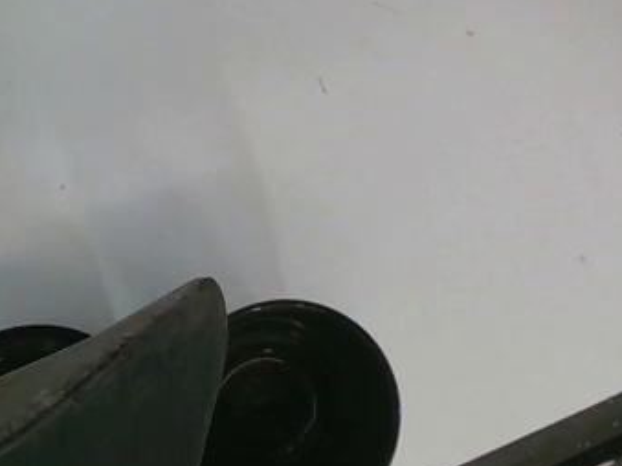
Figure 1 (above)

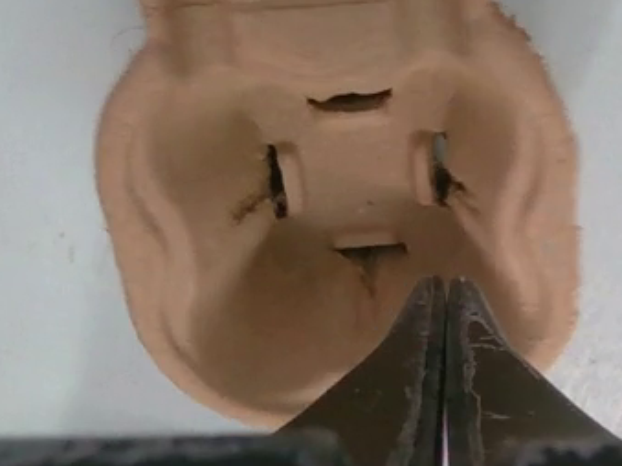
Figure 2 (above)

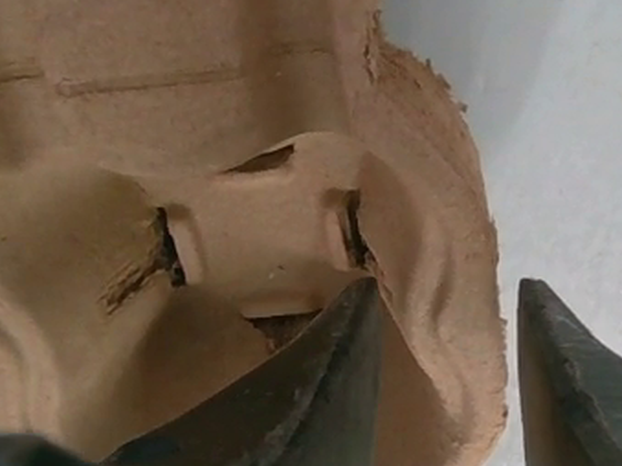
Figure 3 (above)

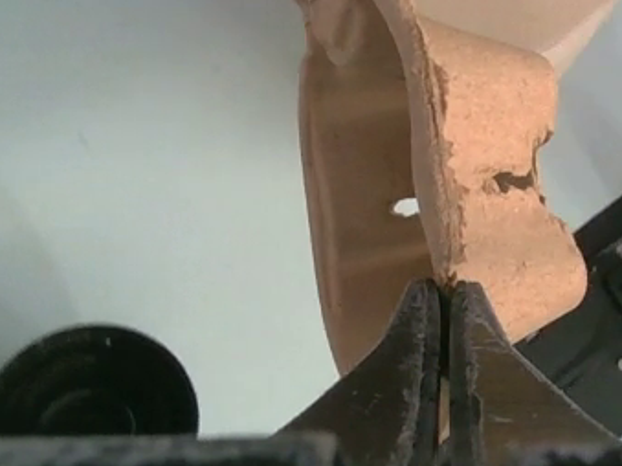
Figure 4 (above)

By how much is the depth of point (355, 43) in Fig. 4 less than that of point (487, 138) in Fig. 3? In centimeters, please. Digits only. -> 4.2
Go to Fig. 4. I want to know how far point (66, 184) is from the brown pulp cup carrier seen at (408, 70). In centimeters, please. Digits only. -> 41.7
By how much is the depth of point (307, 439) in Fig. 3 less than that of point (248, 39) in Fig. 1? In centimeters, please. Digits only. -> 39.4
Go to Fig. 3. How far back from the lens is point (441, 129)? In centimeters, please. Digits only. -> 13.3
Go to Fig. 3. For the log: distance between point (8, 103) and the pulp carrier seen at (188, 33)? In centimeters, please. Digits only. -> 3.2
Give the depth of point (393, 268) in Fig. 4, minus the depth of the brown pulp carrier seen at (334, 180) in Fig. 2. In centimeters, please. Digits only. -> -3.5
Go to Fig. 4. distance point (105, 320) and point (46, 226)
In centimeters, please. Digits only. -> 6.8
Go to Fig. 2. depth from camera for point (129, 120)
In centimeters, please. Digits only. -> 17.2
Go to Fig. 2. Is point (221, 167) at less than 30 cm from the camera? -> yes
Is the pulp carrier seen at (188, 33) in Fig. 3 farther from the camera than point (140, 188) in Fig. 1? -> no
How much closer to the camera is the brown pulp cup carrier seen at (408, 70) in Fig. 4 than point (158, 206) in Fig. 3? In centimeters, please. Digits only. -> 2.4
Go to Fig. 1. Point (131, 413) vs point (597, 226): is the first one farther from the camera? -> no
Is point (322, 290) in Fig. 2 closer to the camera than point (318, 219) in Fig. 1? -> yes
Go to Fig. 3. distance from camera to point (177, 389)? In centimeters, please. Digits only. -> 18.0
